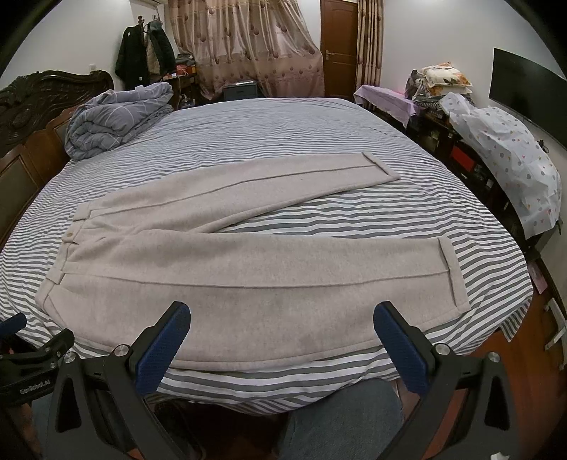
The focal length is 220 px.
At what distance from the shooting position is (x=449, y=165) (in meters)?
1.343

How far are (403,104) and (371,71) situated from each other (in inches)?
63.48

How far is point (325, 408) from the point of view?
0.195 m

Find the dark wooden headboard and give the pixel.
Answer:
(32, 106)

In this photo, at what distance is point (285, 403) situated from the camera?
0.206 meters

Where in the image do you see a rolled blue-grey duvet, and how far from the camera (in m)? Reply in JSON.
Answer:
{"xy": [117, 116], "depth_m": 0.722}

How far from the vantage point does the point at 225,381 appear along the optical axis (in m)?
0.211

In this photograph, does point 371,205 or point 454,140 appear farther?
point 454,140

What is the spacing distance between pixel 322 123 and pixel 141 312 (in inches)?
34.97

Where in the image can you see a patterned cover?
(510, 166)

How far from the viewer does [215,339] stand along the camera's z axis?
0.792ft

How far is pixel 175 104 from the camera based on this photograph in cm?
200.1

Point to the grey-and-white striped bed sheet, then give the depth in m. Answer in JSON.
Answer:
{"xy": [284, 134], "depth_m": 0.697}

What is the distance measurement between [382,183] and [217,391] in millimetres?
527

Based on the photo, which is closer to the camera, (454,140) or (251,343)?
(251,343)

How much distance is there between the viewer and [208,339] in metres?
0.241

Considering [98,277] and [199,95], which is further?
[199,95]

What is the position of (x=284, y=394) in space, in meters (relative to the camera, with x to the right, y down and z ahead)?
(0.004, 0.177, 0.206)

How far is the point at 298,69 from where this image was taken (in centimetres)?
255.8

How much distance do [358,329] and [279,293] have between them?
0.116 m

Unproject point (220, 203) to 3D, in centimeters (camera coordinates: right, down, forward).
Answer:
(-12.0, -7.1, 41.4)
